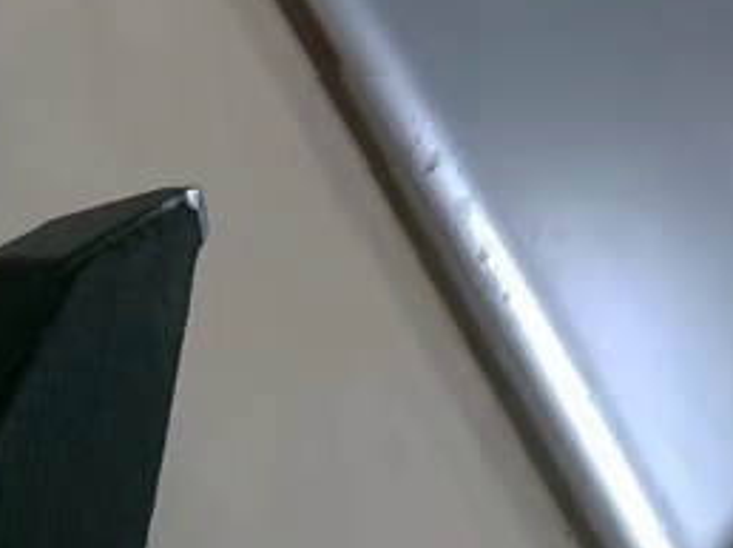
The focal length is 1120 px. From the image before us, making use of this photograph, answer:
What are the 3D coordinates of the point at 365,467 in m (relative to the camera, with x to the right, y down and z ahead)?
(0.000, 0.030, 0.183)

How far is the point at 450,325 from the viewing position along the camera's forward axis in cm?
20.4

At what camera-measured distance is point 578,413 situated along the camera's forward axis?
0.688ft

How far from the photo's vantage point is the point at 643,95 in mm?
264

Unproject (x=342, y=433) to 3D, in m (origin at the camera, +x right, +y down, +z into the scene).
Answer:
(-0.003, 0.024, 0.182)

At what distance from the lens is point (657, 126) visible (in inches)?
10.33

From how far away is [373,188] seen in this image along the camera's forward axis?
20.5 centimetres

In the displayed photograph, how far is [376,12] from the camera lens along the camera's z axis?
0.21 meters

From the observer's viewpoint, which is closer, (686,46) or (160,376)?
(160,376)

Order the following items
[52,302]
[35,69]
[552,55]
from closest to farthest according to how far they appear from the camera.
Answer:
1. [52,302]
2. [35,69]
3. [552,55]

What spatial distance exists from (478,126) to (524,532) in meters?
0.08

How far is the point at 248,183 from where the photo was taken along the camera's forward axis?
18.7 cm

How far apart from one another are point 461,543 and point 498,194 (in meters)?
0.07

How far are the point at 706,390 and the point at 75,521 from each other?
18.0 cm

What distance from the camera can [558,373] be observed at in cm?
21.0

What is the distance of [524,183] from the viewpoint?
0.728ft

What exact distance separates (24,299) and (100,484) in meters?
0.01

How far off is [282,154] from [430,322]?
3.9cm

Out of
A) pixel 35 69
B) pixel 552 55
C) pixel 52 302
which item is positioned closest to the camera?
pixel 52 302

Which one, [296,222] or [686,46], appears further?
[686,46]

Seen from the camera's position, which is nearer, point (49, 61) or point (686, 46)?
point (49, 61)

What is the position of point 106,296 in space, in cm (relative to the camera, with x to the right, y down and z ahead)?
(-1.8, 0.1, 8.2)

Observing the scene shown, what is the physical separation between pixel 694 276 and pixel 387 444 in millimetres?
96
